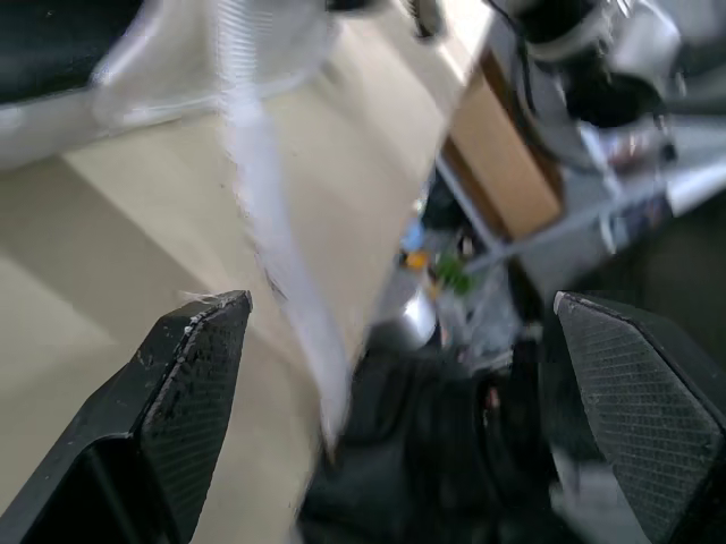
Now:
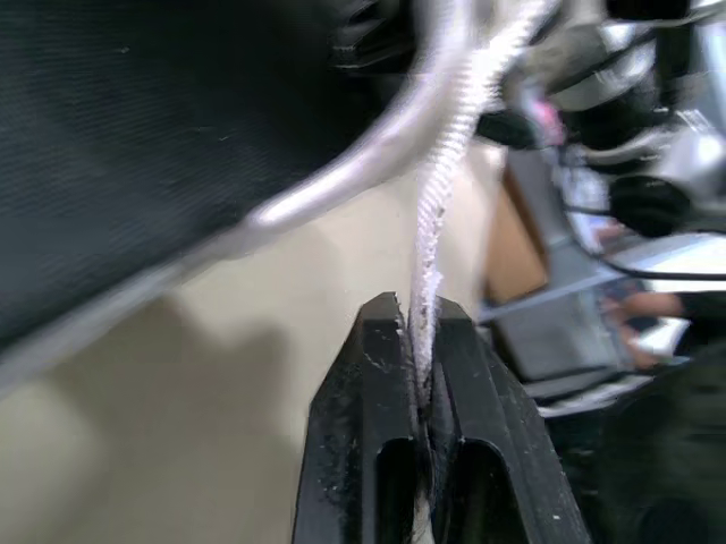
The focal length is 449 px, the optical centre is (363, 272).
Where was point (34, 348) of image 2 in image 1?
out of view
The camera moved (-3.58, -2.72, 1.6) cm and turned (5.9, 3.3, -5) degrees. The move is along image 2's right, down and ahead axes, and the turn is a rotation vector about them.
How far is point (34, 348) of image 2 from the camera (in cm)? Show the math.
In image 1: out of view, so can't triangulate
Depth ~ 6.2 cm
